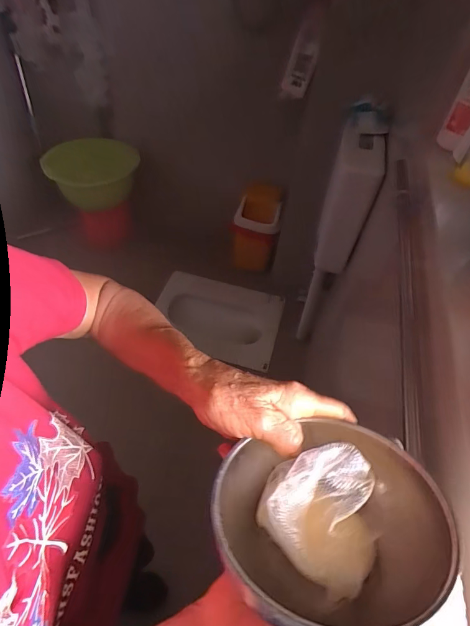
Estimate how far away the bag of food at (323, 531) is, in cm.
22.0
